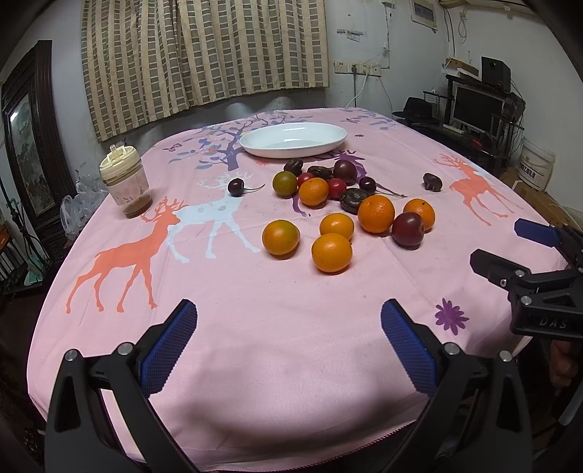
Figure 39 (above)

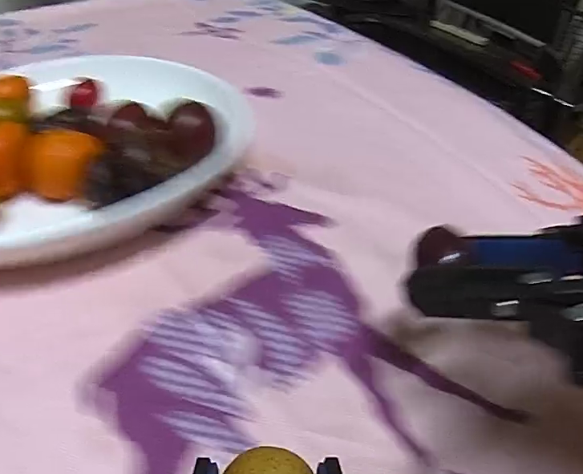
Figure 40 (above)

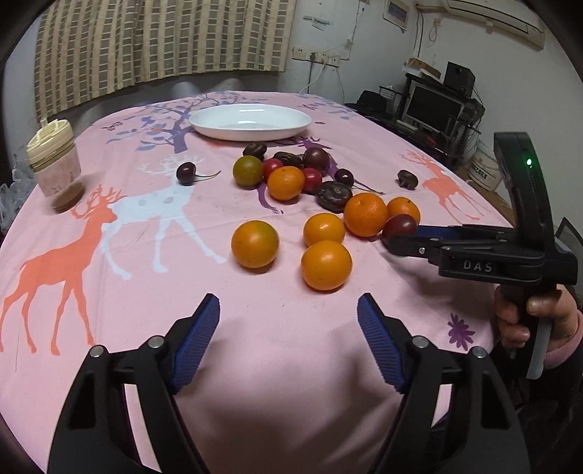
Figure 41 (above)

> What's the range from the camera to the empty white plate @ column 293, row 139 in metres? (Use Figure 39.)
About 0.541 meters from the camera.
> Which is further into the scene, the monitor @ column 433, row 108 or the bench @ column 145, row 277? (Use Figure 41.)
Probably the monitor.
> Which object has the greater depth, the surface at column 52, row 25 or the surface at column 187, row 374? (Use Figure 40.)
The surface at column 52, row 25 is the more distant one.
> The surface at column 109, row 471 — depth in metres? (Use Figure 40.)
About 0.148 meters.
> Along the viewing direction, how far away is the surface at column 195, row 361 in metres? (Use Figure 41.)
0.077 meters or so.
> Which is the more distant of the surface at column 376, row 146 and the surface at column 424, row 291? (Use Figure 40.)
the surface at column 376, row 146
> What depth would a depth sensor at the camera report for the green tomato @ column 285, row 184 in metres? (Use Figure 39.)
The green tomato @ column 285, row 184 sits about 0.316 meters away.
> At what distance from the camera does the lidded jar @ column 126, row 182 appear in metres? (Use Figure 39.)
The camera is 0.298 meters from the lidded jar @ column 126, row 182.
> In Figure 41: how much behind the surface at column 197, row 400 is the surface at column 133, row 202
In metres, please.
Estimated 0.119 meters.
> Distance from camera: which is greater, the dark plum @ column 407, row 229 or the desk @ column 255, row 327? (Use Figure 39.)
The dark plum is the more distant one.
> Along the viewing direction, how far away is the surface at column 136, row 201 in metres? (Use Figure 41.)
That's 0.220 meters.
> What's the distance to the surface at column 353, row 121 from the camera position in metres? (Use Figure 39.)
The surface at column 353, row 121 sits about 0.670 meters away.
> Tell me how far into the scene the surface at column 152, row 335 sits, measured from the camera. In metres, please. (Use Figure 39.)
0.073 meters or so.
